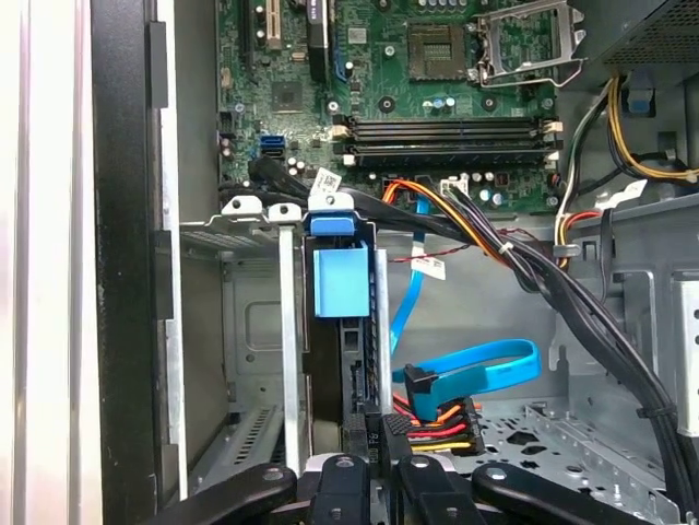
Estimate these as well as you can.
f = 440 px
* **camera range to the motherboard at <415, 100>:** 313mm
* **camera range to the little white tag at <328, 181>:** 235mm
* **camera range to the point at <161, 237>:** 154mm
